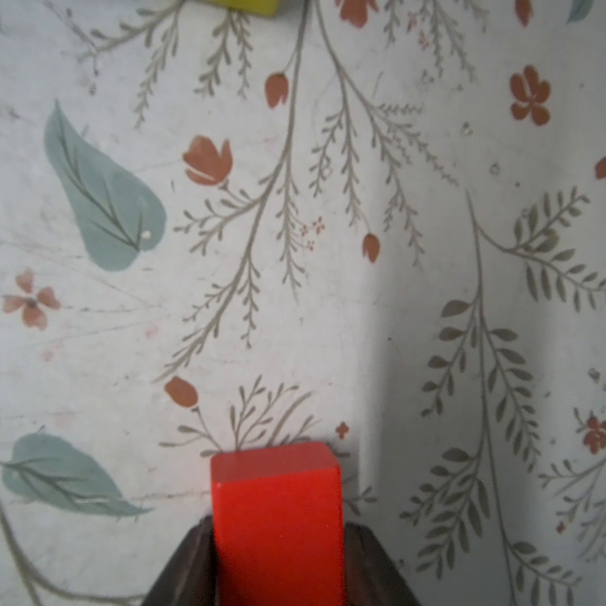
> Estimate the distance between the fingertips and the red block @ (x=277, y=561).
0.4 in.
